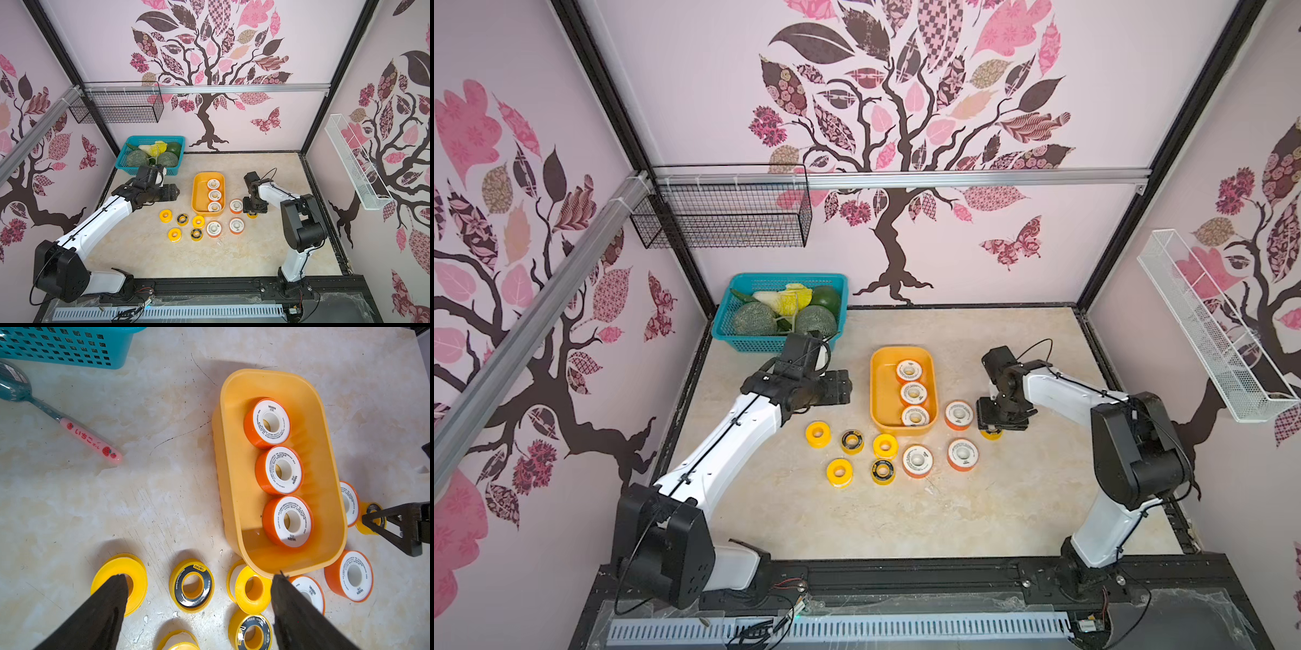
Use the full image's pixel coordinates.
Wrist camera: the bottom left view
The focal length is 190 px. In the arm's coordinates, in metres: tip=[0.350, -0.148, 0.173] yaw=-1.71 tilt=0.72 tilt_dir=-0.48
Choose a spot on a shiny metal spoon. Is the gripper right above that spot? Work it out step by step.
Shiny metal spoon: pixel (2, 378)
Going straight down, the gripper lands at: (160, 548)
Offset right in the image ~ -0.180 m
Offset up in the image ~ 0.177 m
Image right, in the arm's axes = (cos(yaw), sin(yaw)) = (cos(-1.71), sin(-1.71)) = (-0.139, -0.990)
Image up, in the arm's axes = (-sin(yaw), cos(yaw)) = (0.990, -0.139)
Move = offset right * image right + offset up * image up = -0.180 * (-0.139, -0.990) + 0.177 * (0.990, -0.139) = (0.200, 0.154) m
Target = tip + move = (0.350, -0.148) + (0.200, 0.154) = (0.550, 0.006) m
Distance to move = sqrt(0.200**2 + 0.154**2) = 0.252 m
Lined up (within 0.02 m)? 0.252 >= 0.02, so no
